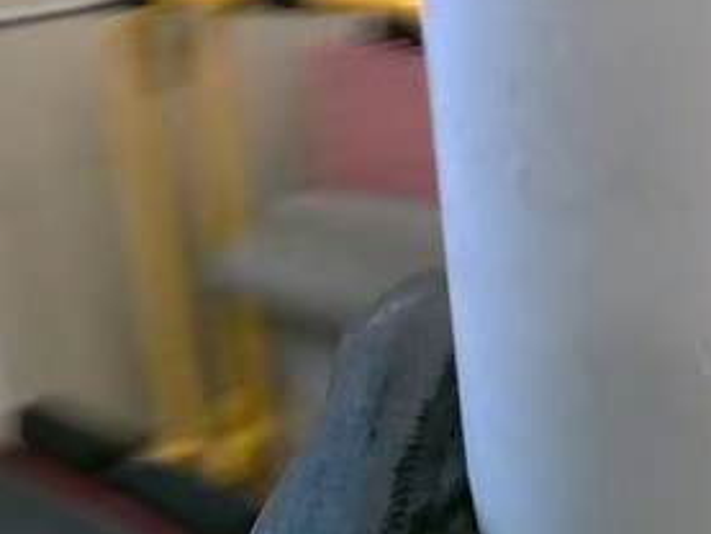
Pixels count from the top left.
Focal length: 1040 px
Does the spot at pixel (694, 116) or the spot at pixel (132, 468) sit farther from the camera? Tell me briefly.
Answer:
Probably the spot at pixel (132, 468).
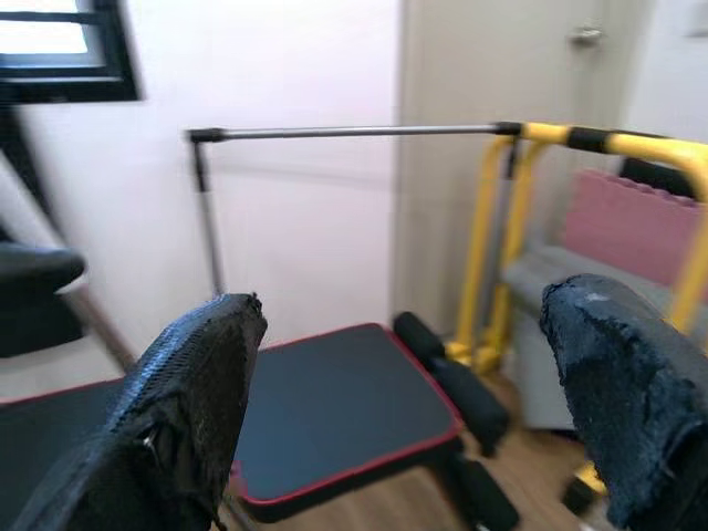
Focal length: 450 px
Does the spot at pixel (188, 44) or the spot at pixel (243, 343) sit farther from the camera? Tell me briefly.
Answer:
Probably the spot at pixel (188, 44).
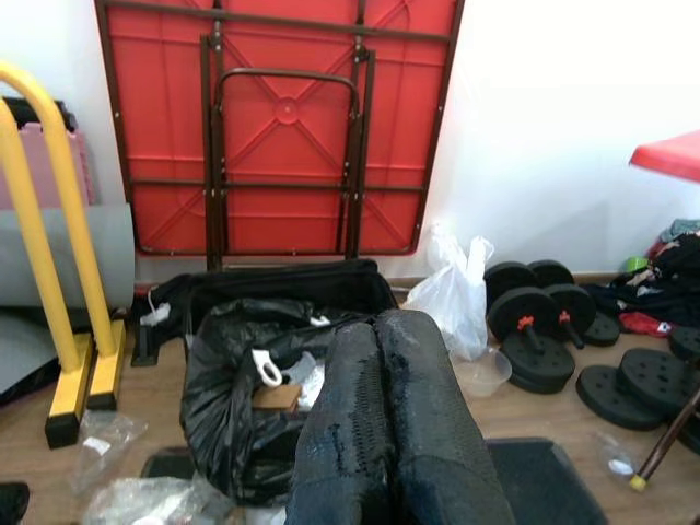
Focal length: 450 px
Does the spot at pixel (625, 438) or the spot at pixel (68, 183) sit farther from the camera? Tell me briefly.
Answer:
Probably the spot at pixel (625, 438).
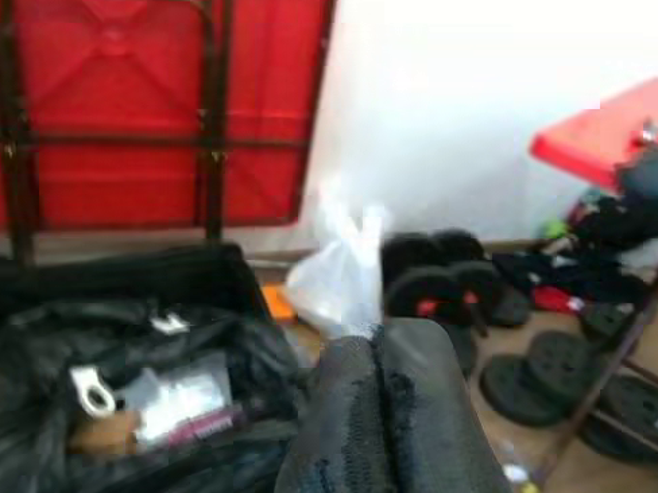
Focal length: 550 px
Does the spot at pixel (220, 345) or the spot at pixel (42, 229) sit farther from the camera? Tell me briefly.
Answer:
Probably the spot at pixel (42, 229).
